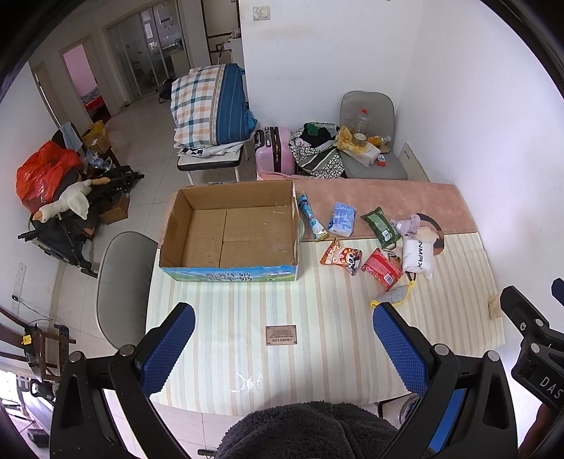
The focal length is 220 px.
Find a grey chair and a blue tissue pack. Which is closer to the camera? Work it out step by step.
Grey chair: pixel (123, 282), depth ≈ 47.7 cm
Blue tissue pack: pixel (342, 219), depth ≈ 59.8 cm
Depths: 47.7 < 59.8
Closer to the camera: grey chair
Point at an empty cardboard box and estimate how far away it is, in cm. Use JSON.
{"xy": [229, 233], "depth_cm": 61.1}
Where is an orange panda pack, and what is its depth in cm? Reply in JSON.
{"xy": [341, 257], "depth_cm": 54.0}
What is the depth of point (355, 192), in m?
0.688
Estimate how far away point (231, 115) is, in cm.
108.8
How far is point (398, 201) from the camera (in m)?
0.674
